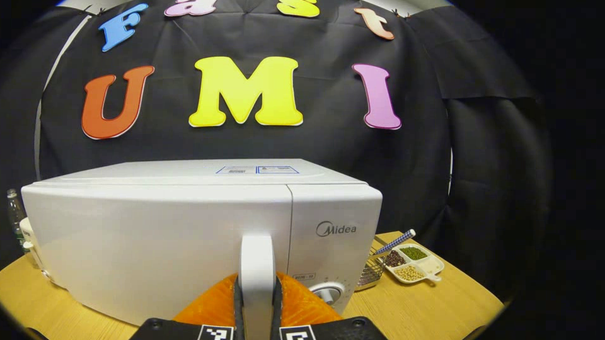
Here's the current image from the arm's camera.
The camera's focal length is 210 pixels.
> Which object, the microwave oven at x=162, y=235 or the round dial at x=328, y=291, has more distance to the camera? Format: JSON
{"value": "round dial"}
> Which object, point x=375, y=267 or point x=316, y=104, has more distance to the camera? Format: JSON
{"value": "point x=316, y=104"}
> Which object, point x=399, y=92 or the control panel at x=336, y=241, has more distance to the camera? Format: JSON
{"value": "point x=399, y=92"}
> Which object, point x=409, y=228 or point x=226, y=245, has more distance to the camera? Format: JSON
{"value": "point x=409, y=228"}
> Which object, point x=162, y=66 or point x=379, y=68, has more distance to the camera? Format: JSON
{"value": "point x=379, y=68"}
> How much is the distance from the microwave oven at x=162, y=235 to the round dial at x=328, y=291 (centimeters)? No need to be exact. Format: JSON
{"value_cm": 14}
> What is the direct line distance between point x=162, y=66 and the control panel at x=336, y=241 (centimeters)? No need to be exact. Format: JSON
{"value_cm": 74}
